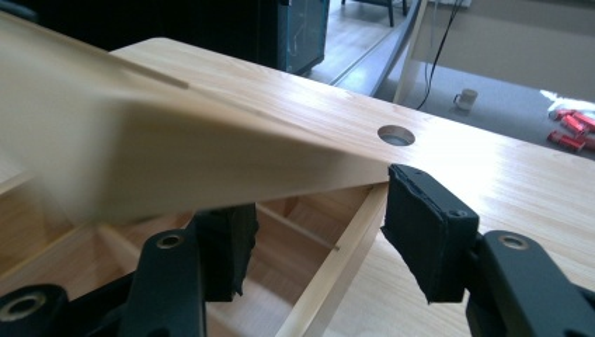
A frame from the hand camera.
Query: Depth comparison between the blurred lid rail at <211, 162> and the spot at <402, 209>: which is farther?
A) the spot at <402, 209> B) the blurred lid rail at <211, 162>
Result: A
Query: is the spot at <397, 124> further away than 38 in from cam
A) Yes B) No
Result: B
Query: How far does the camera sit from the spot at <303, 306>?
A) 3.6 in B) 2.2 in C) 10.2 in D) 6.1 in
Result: D
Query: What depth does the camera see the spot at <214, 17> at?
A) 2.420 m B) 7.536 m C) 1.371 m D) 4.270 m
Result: C
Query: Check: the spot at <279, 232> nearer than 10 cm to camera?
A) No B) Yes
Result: A
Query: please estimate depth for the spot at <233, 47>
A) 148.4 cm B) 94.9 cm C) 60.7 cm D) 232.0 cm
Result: A
